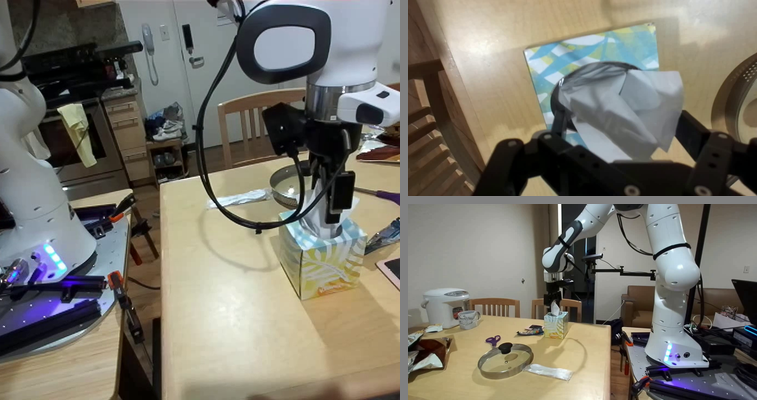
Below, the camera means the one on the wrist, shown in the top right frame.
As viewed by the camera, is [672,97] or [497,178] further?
[672,97]

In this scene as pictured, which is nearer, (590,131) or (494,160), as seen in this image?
(494,160)

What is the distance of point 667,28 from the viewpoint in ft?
0.95

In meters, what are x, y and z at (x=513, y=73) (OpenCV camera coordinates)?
(-0.106, -0.037, 0.302)

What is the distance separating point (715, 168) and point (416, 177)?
636 millimetres

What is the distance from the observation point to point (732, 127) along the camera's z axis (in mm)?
324

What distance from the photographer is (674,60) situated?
0.30 meters

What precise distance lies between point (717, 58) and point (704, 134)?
236 millimetres

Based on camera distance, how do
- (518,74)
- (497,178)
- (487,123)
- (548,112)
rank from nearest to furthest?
1. (497,178)
2. (548,112)
3. (518,74)
4. (487,123)

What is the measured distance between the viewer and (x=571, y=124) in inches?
7.15

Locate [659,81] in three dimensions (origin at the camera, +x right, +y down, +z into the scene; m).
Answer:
(0.059, -0.014, 0.157)

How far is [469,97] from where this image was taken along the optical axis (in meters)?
0.31

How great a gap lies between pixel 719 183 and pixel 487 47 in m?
0.30

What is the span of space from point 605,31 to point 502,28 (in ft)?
0.48

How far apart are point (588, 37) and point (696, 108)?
0.26 m

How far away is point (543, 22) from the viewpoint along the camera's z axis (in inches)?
11.04

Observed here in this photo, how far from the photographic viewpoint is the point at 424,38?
3.084 ft

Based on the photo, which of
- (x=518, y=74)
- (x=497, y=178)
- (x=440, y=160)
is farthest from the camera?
(x=440, y=160)

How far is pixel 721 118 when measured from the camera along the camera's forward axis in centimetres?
33.8

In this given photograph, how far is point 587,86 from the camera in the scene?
16.7cm

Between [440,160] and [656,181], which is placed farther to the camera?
[440,160]

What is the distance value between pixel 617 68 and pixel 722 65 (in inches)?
9.05

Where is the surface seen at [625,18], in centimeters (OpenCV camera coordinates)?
(5.9, -11.3, 28.2)
